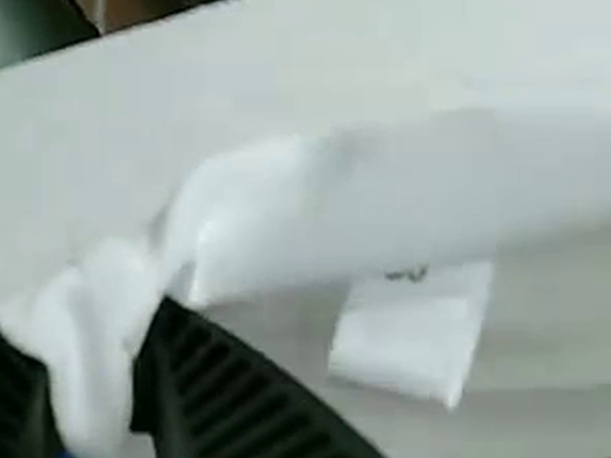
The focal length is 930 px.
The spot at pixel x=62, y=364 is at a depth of 4.4 inches.
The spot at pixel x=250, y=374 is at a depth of 4.4 inches.
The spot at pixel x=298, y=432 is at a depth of 4.0 inches.
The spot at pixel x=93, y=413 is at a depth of 4.6 inches.
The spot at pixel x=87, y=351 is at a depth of 4.6 inches.
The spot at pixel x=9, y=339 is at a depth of 4.4 inches.
